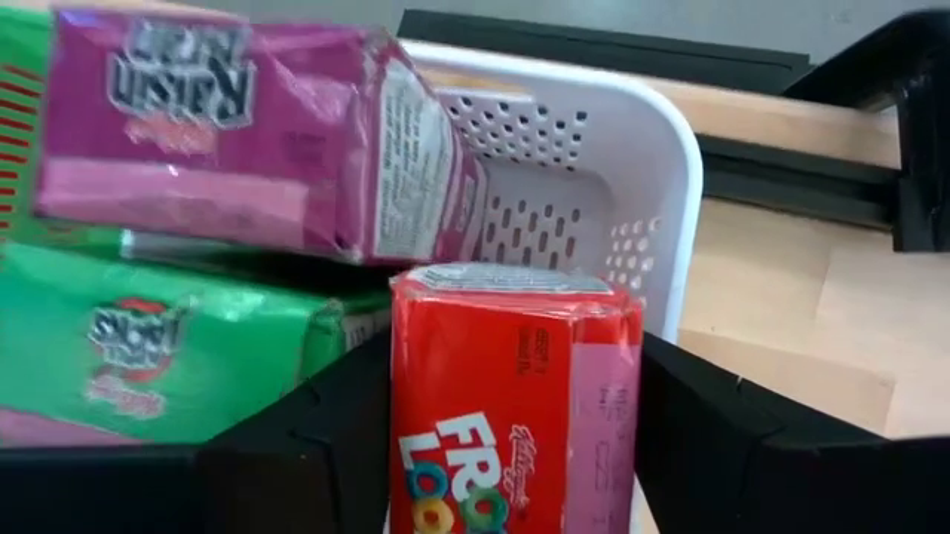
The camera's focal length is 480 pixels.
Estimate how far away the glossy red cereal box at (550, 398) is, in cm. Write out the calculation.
True size ≈ 3.9 cm
Edges: (391, 397), (637, 400)
Size in pixels = √((637 − 391)² + (400 − 397)²) = 246 px
Distance = focal length × true size / size in pixels = 480 × 3.9 / 246 = 7.6 cm
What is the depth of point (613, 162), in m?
0.166
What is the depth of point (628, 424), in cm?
7.7
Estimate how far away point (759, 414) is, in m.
0.065
